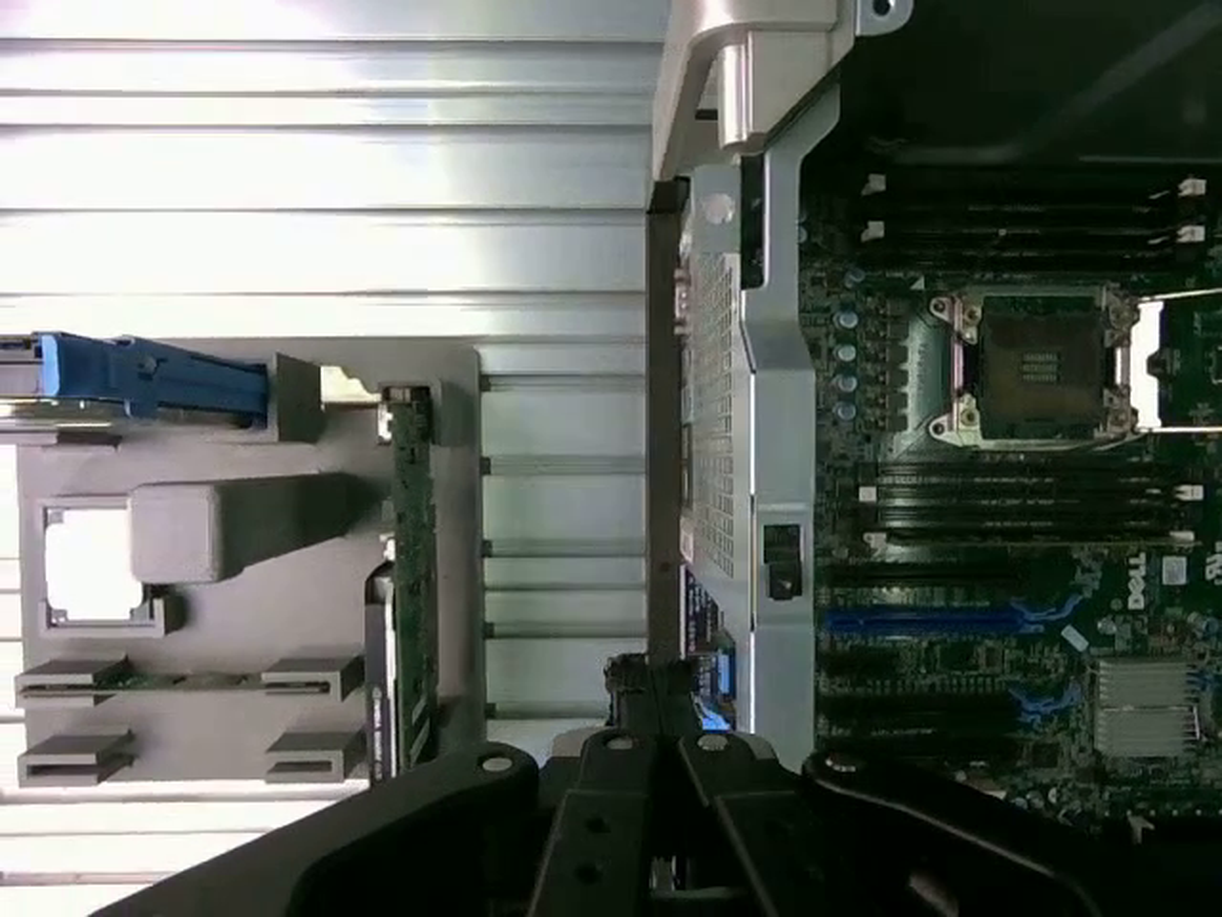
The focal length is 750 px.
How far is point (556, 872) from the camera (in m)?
0.074
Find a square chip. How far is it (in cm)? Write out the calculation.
Location: (1041, 373)
Endpoints: (1041, 297), (1041, 438)
Apparent size = 438 − 297 = 141 px
Actual size ≈ 6.5 cm
Distance from the camera = focal length × actual size / apparent size = 750 × 6.5 / 141 = 34.6 cm
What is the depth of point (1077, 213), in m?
0.340
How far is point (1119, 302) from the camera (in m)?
0.340
